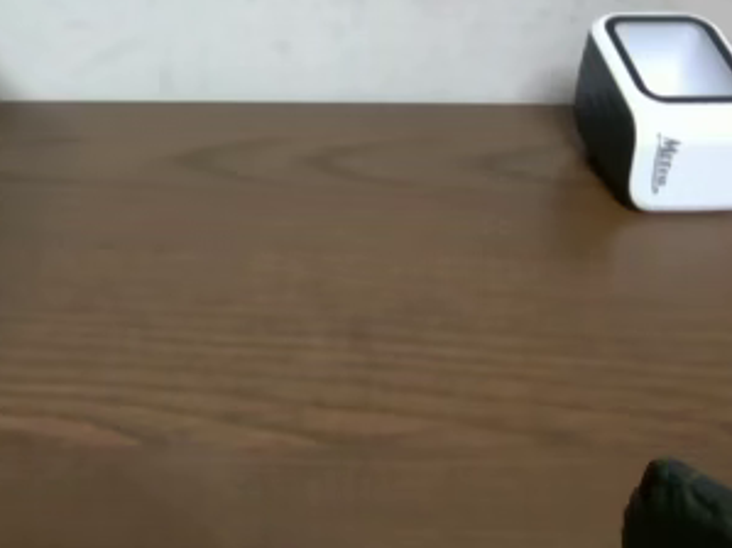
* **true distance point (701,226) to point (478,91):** 0.200 m
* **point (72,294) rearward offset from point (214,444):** 0.070 m
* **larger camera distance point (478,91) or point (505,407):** point (478,91)
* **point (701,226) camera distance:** 0.499 m
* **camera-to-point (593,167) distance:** 0.552 m
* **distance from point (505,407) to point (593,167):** 0.249 m
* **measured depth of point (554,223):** 0.489 m
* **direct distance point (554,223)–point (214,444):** 0.257 m
